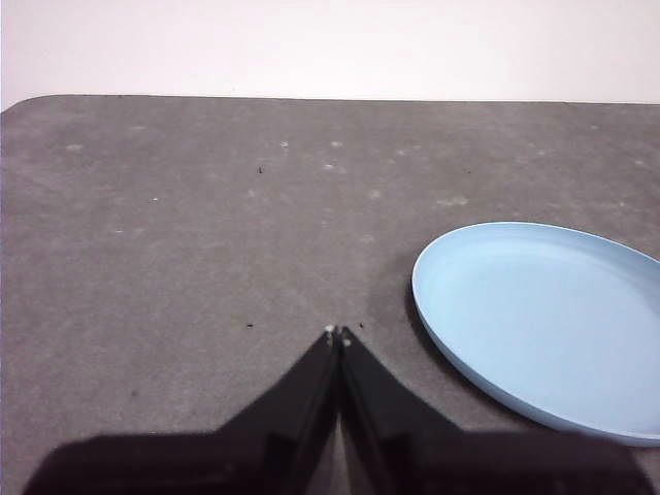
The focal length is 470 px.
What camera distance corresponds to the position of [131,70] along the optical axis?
70.2cm

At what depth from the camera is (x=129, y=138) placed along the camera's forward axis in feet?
1.873

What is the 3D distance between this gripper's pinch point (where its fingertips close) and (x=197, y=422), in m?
0.145

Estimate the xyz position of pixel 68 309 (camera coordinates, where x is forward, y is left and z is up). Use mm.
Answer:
(308, 176, -40)

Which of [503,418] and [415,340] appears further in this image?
[415,340]

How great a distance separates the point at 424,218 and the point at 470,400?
8.34 inches

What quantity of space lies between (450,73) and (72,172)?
1.869ft

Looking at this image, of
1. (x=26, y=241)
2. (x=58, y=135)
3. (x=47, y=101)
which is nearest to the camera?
(x=26, y=241)

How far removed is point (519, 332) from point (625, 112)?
64.2 cm

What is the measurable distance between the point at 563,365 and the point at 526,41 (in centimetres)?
63.2

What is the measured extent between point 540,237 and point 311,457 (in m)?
0.342

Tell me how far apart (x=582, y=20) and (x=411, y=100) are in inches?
11.28

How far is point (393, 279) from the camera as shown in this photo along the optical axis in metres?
0.355

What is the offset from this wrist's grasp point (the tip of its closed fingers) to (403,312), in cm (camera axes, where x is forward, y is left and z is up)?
(19.1, -4.6, -1.8)

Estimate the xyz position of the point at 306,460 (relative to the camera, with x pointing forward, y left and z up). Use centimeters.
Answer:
(8.3, 0.6, -3.8)

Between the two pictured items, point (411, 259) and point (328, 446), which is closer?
point (328, 446)

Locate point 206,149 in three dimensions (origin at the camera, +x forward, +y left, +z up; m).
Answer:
(0.554, 0.155, 0.118)

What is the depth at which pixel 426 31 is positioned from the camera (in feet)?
2.362

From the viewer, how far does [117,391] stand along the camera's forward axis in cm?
25.5

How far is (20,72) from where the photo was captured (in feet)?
2.246

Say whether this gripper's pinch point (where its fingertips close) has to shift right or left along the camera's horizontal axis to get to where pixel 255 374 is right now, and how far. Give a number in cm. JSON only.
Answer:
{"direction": "left", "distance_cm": 4.8}

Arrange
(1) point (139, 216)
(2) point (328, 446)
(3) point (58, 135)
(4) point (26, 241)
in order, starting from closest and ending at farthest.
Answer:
(2) point (328, 446), (4) point (26, 241), (1) point (139, 216), (3) point (58, 135)

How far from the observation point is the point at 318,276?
0.354m

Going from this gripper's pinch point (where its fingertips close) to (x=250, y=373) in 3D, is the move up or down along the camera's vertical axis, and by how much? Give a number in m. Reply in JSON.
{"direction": "down", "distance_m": 0.046}

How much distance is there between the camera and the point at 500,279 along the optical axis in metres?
0.354

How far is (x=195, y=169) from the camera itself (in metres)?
0.504
